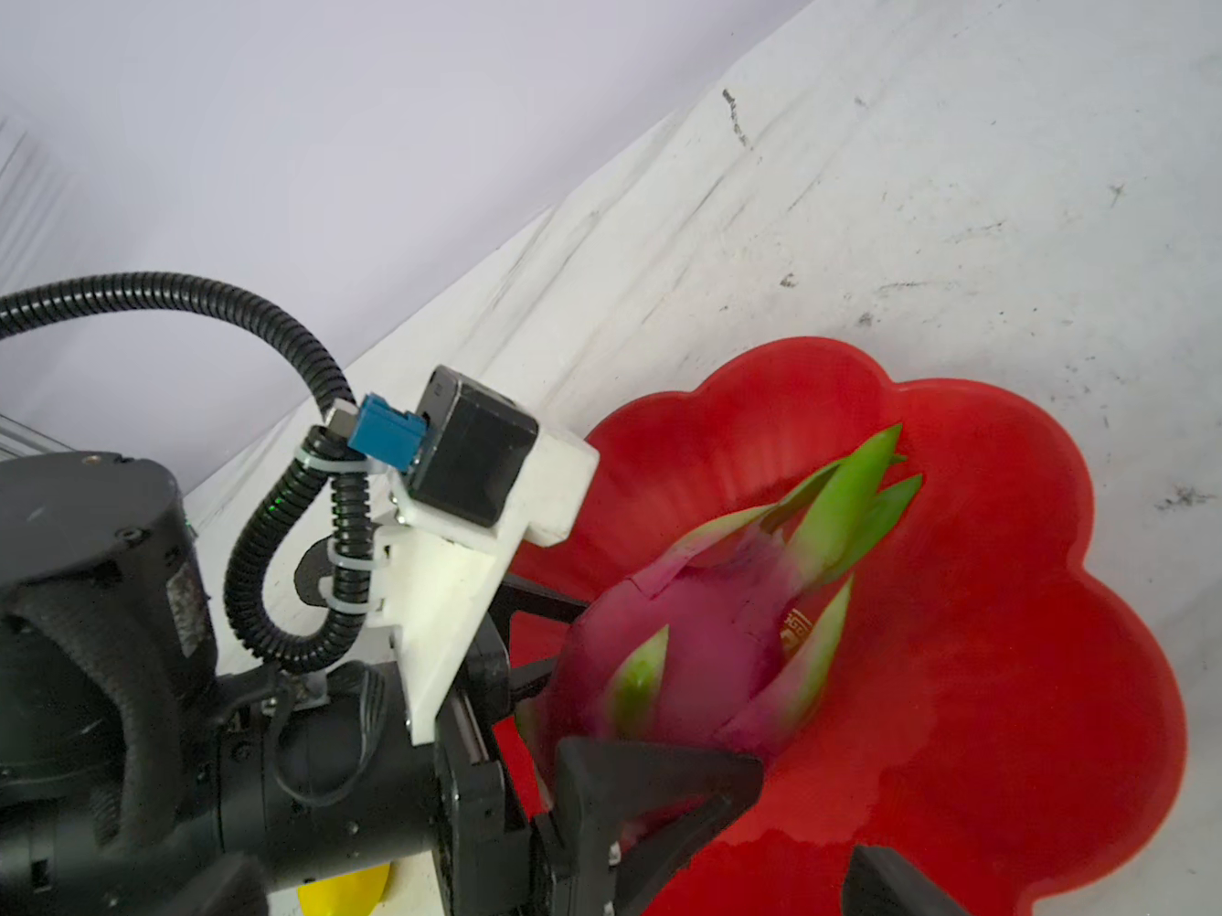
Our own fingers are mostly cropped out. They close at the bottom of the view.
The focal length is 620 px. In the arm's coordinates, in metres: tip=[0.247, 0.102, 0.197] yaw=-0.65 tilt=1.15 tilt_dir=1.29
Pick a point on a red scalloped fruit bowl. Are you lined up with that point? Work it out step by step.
Red scalloped fruit bowl: at (993, 740)
Spot straight below the gripper: (867, 907)
Gap right in the picture ≈ 0.055 m
Gap up in the picture ≈ 0.042 m
Picture right, in the arm's axes = (cos(yaw), sin(yaw)) = (cos(-0.65), sin(-0.65)) = (0.796, -0.605)
Picture up, in the arm's axes = (-sin(yaw), cos(yaw)) = (0.605, 0.796)
Move = gap right × picture right + gap up × picture up = 0.055 × (0.796, -0.605) + 0.042 × (0.605, 0.796) = (0.069, 0.000) m
Target = tip + move = (0.247, 0.102) + (0.069, 0.000) = (0.316, 0.102) m
Distance to move = √(0.069² + 0.000²) = 0.069 m
Lined up (within 0.02 m)? 0.069 ≥ 0.02, so no
